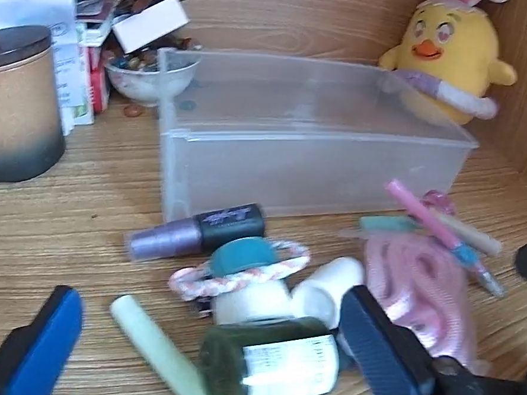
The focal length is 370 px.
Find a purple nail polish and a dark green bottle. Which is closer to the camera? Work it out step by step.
Purple nail polish: pixel (194, 233), depth ~ 22.3 cm
Dark green bottle: pixel (271, 367), depth ~ 12.9 cm
Compare the depths: 12.9 < 22.3
Answer: dark green bottle
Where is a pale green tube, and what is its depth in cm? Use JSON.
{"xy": [176, 373], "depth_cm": 16.4}
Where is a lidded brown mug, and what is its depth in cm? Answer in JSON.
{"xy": [7, 106], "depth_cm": 22.9}
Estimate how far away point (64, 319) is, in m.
0.094
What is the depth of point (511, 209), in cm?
30.0
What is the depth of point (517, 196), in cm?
32.1
